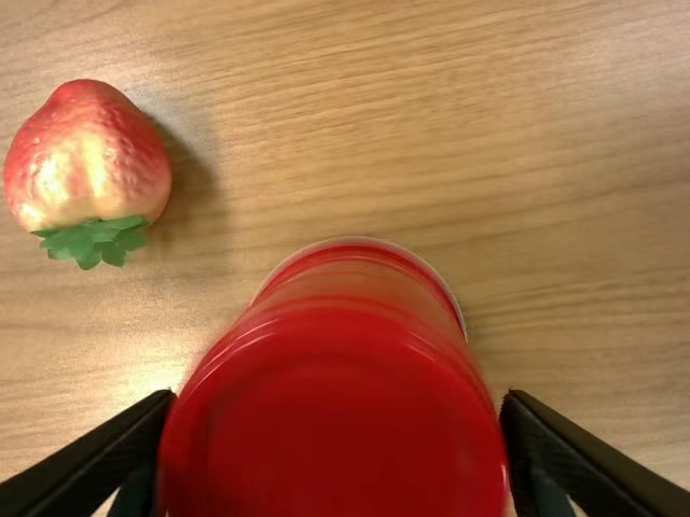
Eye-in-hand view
Question: Say the depth of the point at <622, 192>. I need it in inches. Round it.
Answer: 7 inches

Question: Say the depth of the point at <273, 223>. I need it in inches. Round it.
Answer: 8 inches

Question: Say the depth of the point at <358, 140>. I need it in inches. Round it.
Answer: 8 inches

Question: Say the depth of the point at <385, 410>. I need it in inches. Round it.
Answer: 3 inches

